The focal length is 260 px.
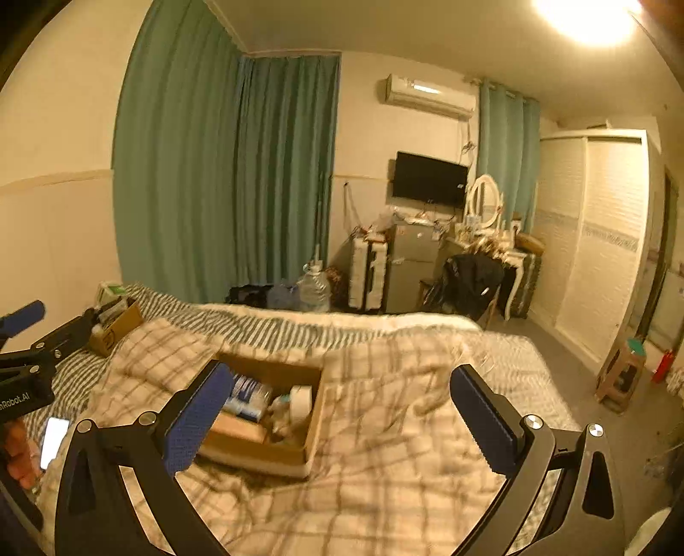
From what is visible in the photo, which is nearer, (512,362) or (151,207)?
(512,362)

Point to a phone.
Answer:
(54,441)

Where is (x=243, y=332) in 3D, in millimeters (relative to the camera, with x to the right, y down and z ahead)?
(-260, 120, 655)

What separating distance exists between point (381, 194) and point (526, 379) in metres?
2.08

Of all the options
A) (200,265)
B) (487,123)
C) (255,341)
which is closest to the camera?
(255,341)

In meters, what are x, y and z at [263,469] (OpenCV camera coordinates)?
(-0.115, 0.266, 0.305)

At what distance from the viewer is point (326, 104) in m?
2.01

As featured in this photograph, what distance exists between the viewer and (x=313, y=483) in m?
0.29

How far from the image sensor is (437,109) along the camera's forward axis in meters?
1.97

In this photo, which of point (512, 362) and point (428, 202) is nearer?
point (512, 362)

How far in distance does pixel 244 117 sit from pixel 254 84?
0.38 m

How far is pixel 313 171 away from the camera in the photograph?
88.12 inches

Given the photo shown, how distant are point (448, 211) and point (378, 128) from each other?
1.03 meters

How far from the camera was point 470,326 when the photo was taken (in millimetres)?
900

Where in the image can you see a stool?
(622, 372)

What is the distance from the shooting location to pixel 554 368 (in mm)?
1482

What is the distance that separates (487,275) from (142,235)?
186.4cm

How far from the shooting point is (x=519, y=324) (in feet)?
7.05

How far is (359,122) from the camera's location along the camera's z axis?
207.9 cm
